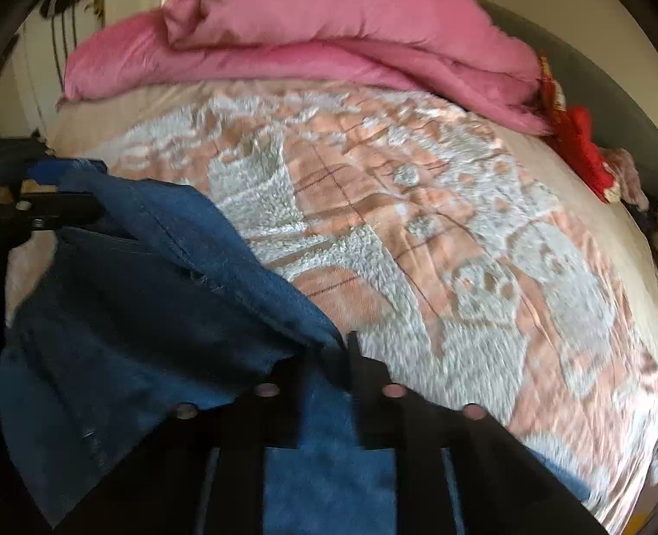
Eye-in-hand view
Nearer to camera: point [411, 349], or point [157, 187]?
point [157, 187]
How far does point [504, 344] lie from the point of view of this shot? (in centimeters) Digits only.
15.0
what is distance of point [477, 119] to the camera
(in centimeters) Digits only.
42.4
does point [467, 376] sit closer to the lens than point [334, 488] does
no
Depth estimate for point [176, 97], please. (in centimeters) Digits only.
28.8
